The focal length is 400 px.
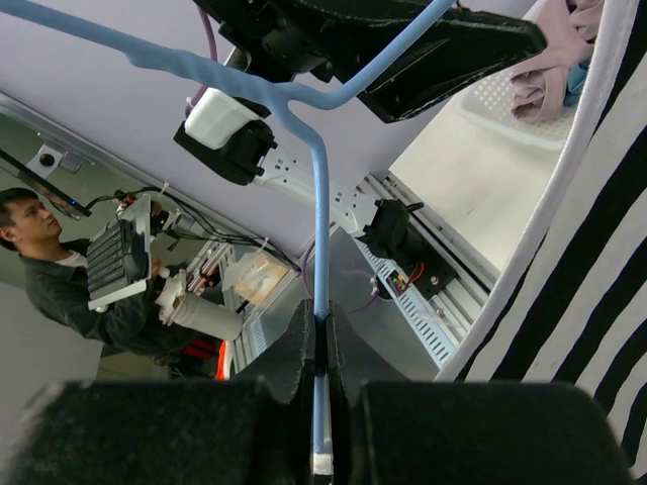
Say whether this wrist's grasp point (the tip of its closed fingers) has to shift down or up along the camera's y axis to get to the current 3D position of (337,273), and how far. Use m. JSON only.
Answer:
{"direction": "down", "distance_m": 0.040}

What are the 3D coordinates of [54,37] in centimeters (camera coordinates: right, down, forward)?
(-45.7, -34.9, 65.4)

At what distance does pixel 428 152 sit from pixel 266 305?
563 mm

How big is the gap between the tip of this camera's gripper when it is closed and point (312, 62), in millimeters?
209

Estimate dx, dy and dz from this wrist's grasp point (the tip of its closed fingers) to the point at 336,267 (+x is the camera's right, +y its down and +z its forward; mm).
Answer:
(21, 27, 761)

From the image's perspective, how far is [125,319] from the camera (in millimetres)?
1485

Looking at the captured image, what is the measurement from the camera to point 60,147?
72.7cm

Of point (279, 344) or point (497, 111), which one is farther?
point (497, 111)

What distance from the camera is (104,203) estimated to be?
0.91 metres

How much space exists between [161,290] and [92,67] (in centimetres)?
94.0

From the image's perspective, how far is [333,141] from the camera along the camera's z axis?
90.7 centimetres

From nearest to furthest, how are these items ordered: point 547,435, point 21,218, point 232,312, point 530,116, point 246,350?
point 547,435 < point 530,116 < point 246,350 < point 232,312 < point 21,218

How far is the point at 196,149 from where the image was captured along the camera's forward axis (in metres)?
0.53

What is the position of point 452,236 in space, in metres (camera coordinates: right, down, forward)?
(0.223, -0.018, 0.705)

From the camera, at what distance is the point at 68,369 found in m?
2.25

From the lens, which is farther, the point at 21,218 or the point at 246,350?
the point at 21,218

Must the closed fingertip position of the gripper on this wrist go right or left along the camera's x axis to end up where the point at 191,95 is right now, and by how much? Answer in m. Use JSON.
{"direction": "left", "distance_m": 0.262}

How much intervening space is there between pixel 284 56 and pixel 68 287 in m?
1.54

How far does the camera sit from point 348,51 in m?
0.20

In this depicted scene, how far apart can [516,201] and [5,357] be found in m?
2.47

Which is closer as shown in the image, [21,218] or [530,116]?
[530,116]

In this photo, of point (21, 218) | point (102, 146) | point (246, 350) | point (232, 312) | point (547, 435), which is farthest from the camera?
point (21, 218)

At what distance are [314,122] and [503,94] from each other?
381 mm

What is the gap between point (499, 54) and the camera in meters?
0.17

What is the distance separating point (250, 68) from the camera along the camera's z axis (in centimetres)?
31.7

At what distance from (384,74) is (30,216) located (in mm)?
1686

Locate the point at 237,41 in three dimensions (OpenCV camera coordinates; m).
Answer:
(-0.069, -0.157, 0.301)
